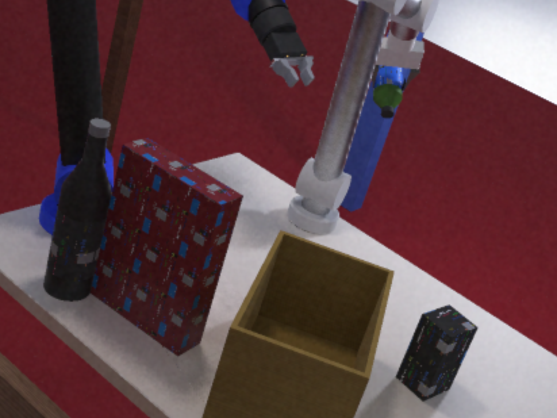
Query: What's the camera depth reading for the box at (436,352) in feet? Roughly is fine. Leave out the unit.
Result: 5
Query: In this picture, how far from the camera is the spot at (499,364) in feet? Roughly is fine. Leave out the unit.
Result: 5
Query: If I'm looking through this camera, how far away is the spot at (142,306) in feet? Roughly is fine. Leave out the unit.
Result: 5
Query: Check whether the distance from the camera to the spot at (164,203) is below 11 ft.
Result: yes
Query: Hey, which is nearer the camera, the spot at (254,11) or the bottle at (388,89)?
Result: spot at (254,11)
Query: What's the range from the camera to the spot at (231,264) in feet? Roughly is fine. Leave out the unit.
Result: 5
